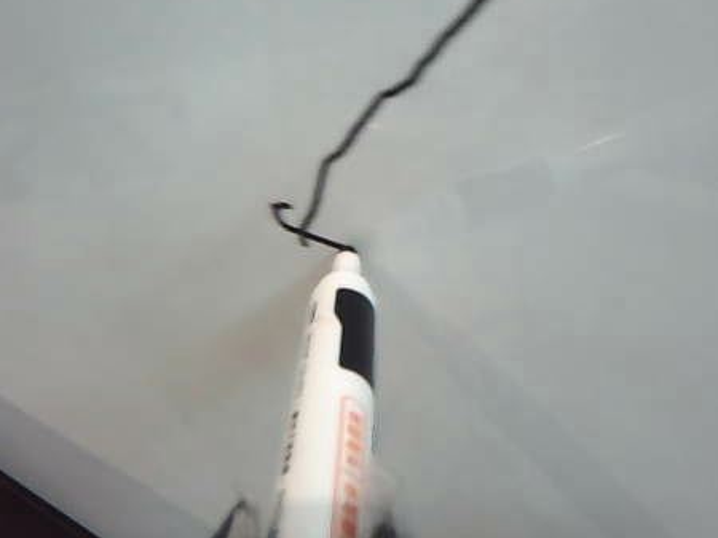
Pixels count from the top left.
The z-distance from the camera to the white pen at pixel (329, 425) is 11.8cm.
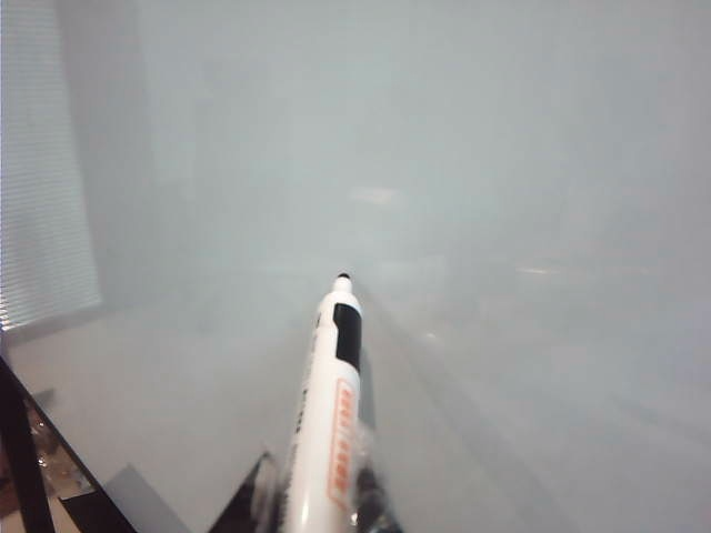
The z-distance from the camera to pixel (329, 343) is 13.6cm.
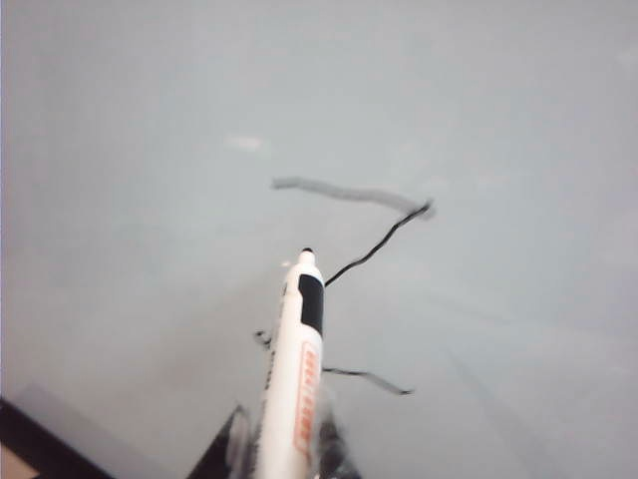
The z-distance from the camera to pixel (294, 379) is 10.8cm.
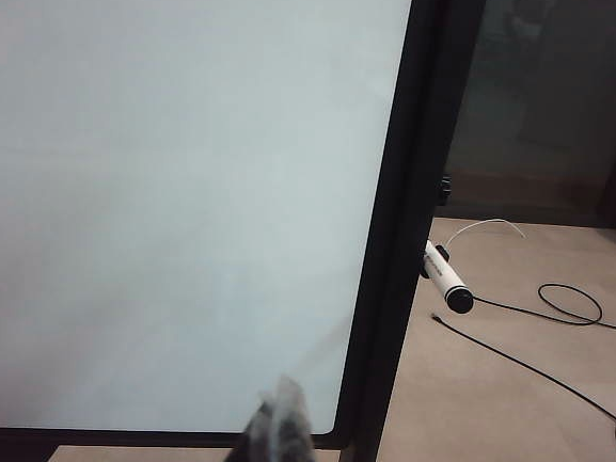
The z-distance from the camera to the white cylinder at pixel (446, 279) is 29.1cm.
